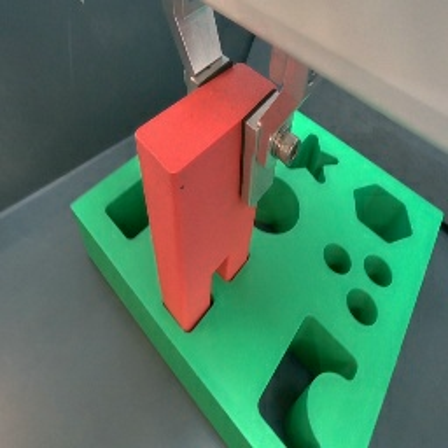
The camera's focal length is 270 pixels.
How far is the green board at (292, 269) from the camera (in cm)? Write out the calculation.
True size ≈ 23.8 cm
Endpoints: (168, 361), (405, 188)
Size in the image = √((405 − 168)² + (361 − 188)²) = 293 px
Distance from the camera = focal length × true size / size in the image = 270 × 23.8 / 293 = 21.9 cm
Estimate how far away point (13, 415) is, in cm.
18.0
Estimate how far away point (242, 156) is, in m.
0.125
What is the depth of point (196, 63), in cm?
12.3
